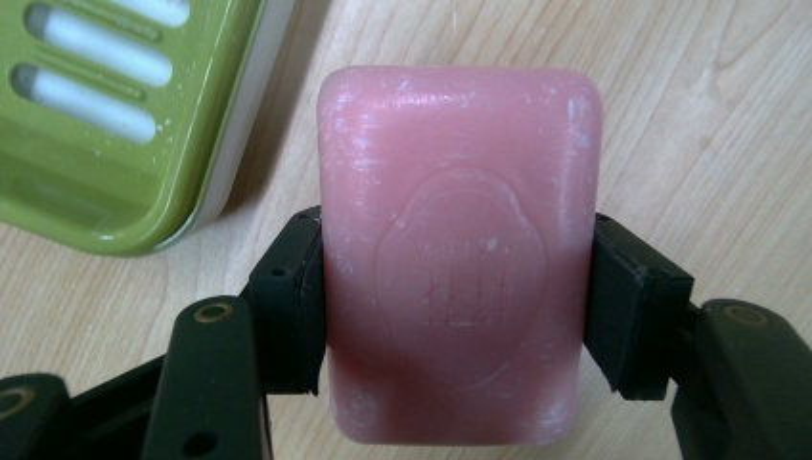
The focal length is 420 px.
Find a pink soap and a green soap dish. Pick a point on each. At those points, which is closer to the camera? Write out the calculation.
Pink soap: at (460, 259), depth ~ 6.7 cm
Green soap dish: at (115, 123), depth ~ 11.8 cm
Compare the depths: 6.7 < 11.8
Answer: pink soap
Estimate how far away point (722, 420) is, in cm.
5.4
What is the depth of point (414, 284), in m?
0.068
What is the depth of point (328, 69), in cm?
12.7
